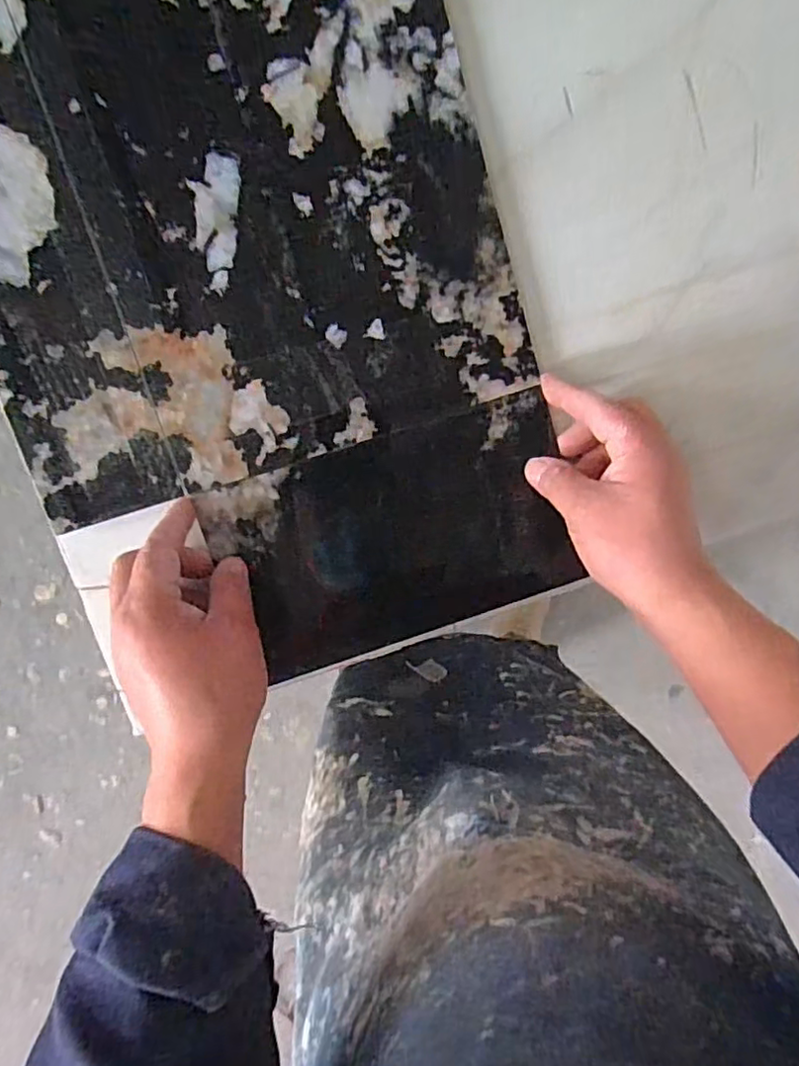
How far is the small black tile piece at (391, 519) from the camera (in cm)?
39.2
